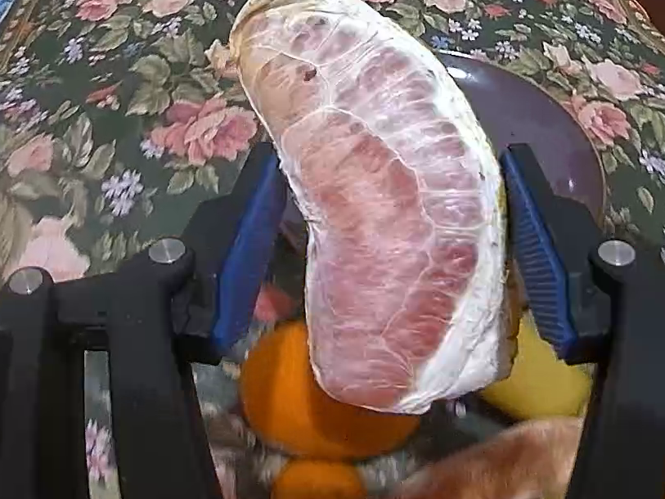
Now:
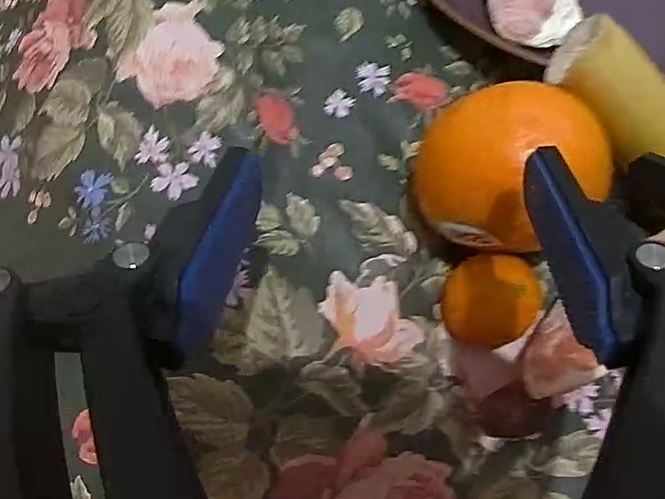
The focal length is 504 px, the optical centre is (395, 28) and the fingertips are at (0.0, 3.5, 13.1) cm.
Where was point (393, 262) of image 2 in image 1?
[233, 455]
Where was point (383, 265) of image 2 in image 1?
[224, 457]
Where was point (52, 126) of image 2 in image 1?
out of view
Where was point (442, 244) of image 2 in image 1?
[273, 448]
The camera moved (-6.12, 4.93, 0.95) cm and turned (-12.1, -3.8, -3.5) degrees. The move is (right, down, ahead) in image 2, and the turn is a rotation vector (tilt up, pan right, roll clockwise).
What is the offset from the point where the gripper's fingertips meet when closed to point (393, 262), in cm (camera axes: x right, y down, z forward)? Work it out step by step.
Same point in image 1: (233, 455)
Lens distortion: too large to triangulate
Depth by eye ~ 15.9 cm
Right of the camera ~ 0.0 cm
Down from the camera ~ 8.0 cm
From the fingertips = (right, down, depth) - fingertips = (0.0, 8.0, 15.9) - (0.0, 3.5, 13.1) = (0.0, 4.5, 2.8) cm
Would closing now pinch that exact spot? no
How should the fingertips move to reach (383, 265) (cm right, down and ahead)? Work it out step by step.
Same point in image 1: (224, 457)
Lens distortion: too large to triangulate
Depth by eye ~ 15.7 cm
Right of the camera ~ -0.4 cm
Down from the camera ~ 8.0 cm
From the fingertips = (right, down, depth) - fingertips = (-0.4, 8.0, 15.7) - (0.0, 3.5, 13.1) = (-0.4, 4.5, 2.6) cm
Would closing now pinch that exact spot? no
